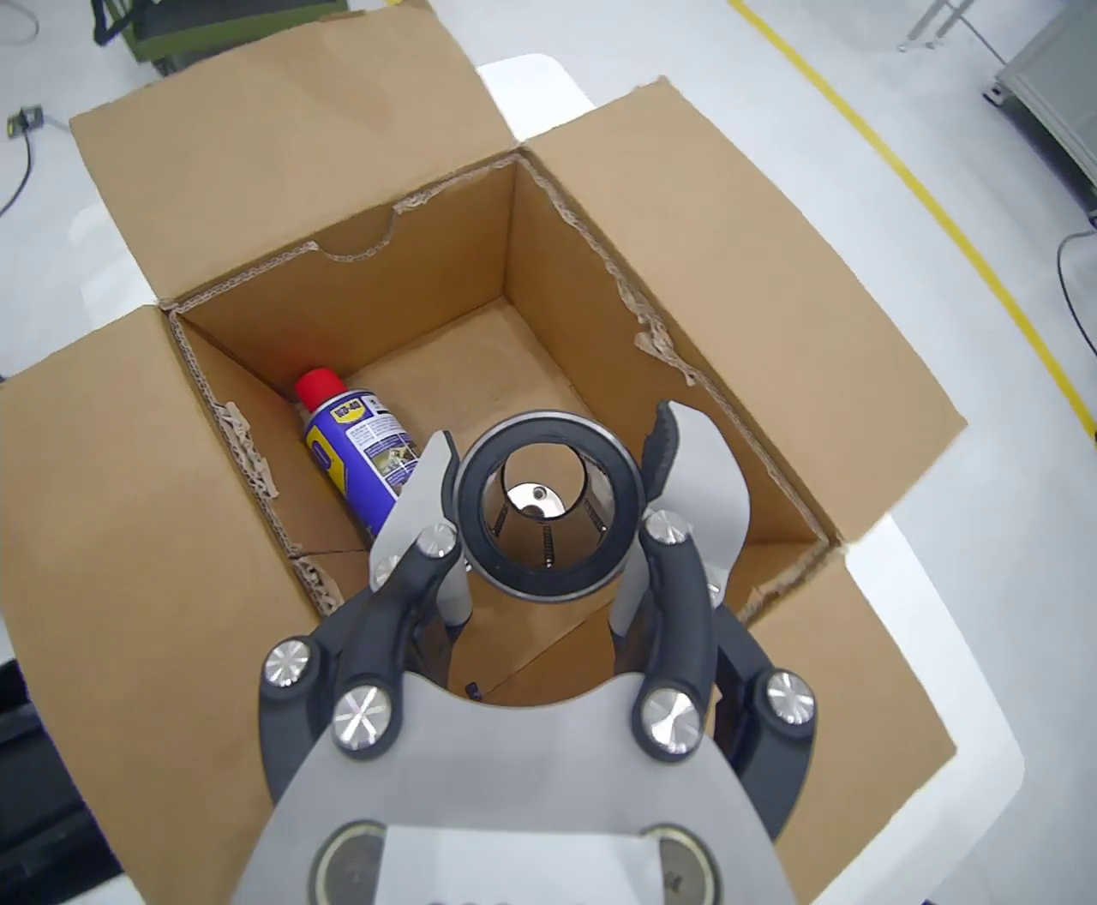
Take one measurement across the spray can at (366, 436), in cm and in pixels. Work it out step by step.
Real size ≈ 6.3 cm
Edge pixels: (322, 469), (395, 417)
Size in pixels = √((395 - 322)² + (469 - 417)²) = 90 px
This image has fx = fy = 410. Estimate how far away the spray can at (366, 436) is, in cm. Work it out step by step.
Distance = focal length × real size / size in pixels = 410 × 6.3 / 90 = 28.7 cm
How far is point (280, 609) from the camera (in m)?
0.176
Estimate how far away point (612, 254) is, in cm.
24.6
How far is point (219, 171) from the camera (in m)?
0.215
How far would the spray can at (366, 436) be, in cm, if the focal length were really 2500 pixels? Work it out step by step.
Distance = focal length × real size / size in pixels = 2500 × 6.3 / 90 = 175.0 cm
